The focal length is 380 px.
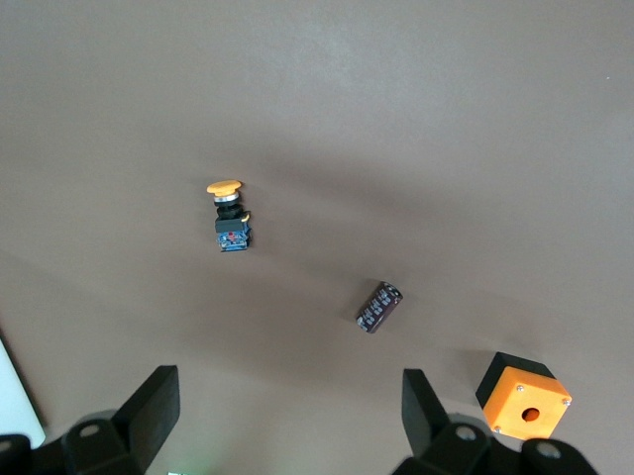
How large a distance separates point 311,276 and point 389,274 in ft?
0.325

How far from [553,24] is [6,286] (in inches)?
29.19

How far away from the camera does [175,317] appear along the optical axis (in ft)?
1.722

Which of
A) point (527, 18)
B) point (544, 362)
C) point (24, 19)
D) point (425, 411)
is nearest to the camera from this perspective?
point (425, 411)

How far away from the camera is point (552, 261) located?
18.34 inches

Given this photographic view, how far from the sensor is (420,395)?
0.126 metres

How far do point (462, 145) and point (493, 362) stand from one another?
292 millimetres

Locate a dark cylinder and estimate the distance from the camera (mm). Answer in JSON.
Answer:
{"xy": [378, 307], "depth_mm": 472}

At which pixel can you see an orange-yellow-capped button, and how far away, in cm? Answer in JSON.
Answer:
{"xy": [229, 218], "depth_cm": 44.6}

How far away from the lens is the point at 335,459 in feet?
1.935

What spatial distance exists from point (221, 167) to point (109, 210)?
0.158m

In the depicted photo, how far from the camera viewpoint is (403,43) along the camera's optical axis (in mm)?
400

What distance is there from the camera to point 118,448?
104 millimetres

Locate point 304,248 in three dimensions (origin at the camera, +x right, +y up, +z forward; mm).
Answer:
(-19, -12, 480)

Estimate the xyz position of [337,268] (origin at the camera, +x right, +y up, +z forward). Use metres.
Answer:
(0.023, -0.038, 0.486)

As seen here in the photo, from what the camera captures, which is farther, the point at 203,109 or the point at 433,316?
the point at 433,316

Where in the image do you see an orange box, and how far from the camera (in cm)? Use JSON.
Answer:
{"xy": [523, 402], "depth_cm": 45.8}

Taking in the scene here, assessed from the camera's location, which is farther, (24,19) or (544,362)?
(544,362)

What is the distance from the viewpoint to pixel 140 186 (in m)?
0.468

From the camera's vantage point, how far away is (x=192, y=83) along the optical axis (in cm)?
42.6
